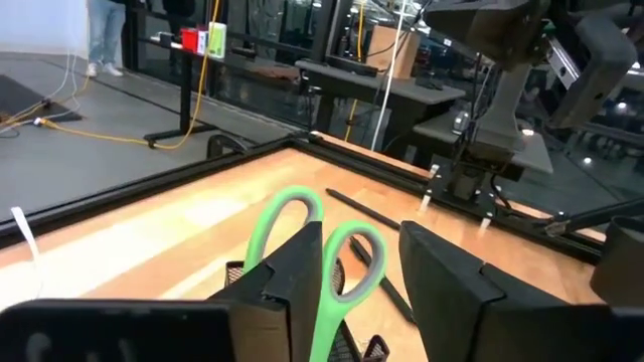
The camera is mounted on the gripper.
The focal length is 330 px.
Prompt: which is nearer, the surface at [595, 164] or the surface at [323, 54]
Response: the surface at [323, 54]

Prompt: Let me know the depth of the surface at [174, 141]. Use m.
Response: 2.80 m

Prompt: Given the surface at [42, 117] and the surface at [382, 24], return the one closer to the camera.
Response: the surface at [382, 24]

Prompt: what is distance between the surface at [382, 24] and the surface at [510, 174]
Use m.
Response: 0.69 m

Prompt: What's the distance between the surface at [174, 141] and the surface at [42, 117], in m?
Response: 1.05 m

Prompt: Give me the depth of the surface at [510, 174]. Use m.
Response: 0.82 m

